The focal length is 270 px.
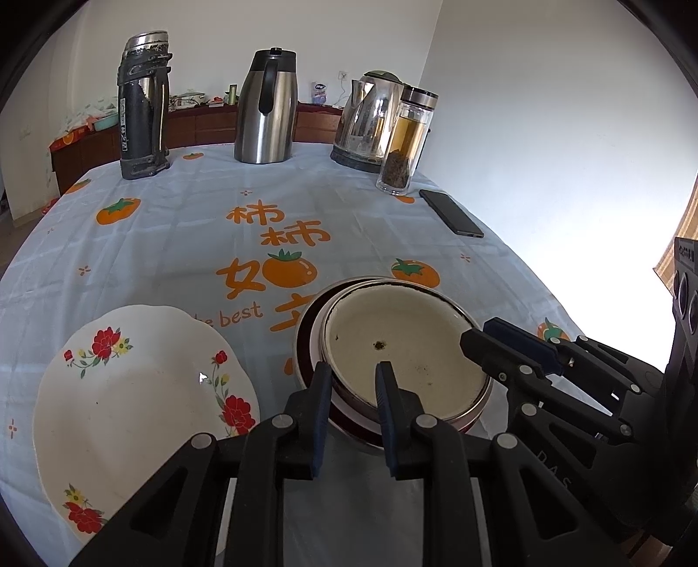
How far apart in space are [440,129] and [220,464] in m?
2.582

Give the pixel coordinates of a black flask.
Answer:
(144, 104)

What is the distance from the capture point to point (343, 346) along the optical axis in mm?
162

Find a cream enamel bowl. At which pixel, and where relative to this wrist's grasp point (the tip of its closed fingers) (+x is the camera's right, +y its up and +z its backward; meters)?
(405, 349), offset (0.036, 0.002, -0.045)

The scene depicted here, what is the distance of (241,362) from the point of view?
7.48 inches

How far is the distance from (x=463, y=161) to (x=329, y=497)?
2237mm

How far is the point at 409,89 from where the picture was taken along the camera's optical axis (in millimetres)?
349

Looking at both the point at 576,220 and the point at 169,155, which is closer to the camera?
the point at 169,155

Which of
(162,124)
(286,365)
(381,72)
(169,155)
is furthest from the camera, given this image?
(169,155)

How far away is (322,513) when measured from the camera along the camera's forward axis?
127mm

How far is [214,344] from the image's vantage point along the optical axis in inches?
5.91

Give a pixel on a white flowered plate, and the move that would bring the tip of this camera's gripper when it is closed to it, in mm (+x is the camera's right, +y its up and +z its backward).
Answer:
[139,392], offset (-146, -29, -3)

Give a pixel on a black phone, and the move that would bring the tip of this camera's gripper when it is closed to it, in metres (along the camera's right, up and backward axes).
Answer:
(451, 213), offset (0.190, 0.202, -0.337)

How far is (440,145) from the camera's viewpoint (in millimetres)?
1994

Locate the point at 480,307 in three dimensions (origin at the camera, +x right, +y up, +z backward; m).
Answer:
(0.155, -0.008, -0.298)

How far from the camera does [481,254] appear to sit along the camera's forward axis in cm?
39.5

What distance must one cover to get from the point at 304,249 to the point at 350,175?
296 millimetres

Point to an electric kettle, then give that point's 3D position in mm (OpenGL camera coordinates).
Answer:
[366,122], at (32, 396, -502)

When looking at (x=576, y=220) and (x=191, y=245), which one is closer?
(x=191, y=245)

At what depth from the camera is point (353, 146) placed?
1.770 ft

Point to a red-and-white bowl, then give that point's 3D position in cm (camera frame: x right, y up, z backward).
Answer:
(305,349), at (-2.5, -2.6, -14.2)

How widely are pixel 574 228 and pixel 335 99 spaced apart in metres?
2.228

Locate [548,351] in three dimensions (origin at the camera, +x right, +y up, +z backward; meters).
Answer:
(0.111, -0.029, -0.121)
